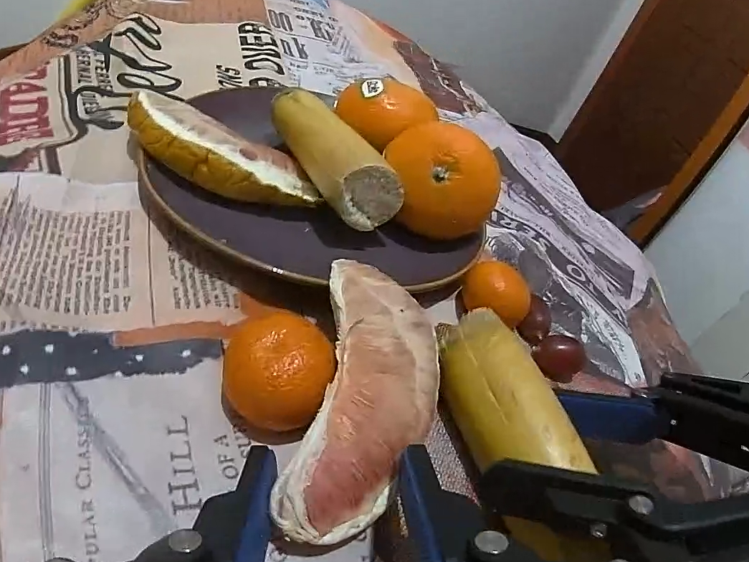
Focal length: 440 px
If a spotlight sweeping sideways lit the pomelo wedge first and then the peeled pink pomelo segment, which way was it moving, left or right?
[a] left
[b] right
b

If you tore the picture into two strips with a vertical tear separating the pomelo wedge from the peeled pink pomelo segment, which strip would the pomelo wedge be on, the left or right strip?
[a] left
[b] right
a

